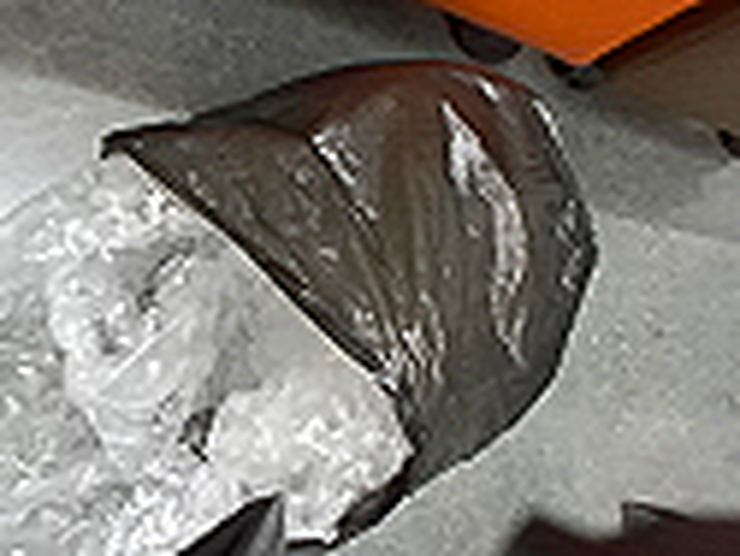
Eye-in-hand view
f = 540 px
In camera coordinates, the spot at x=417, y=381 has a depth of 0.223 metres.
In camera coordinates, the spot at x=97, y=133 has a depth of 0.420 metres.
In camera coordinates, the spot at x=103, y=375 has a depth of 0.250 metres.
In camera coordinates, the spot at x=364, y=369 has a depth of 0.225 metres.
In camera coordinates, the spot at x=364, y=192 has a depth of 0.266 metres.
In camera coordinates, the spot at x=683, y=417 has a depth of 0.801 metres.
